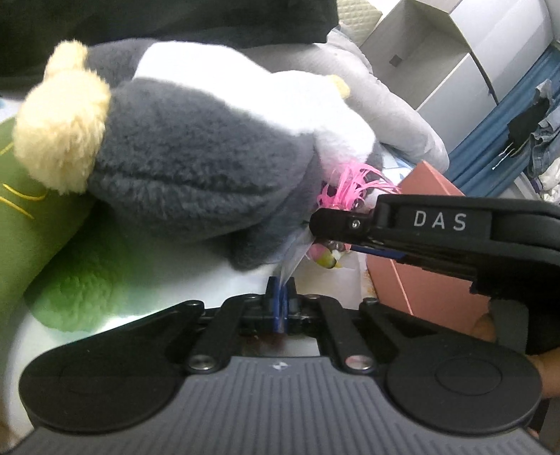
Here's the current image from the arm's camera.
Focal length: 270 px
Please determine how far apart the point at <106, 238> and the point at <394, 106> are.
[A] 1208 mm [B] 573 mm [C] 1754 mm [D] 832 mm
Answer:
[B]
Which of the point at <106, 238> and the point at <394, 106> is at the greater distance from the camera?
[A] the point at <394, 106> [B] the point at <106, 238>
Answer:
[A]
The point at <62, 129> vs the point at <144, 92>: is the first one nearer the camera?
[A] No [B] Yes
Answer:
[B]
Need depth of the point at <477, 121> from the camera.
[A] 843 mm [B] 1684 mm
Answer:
[B]
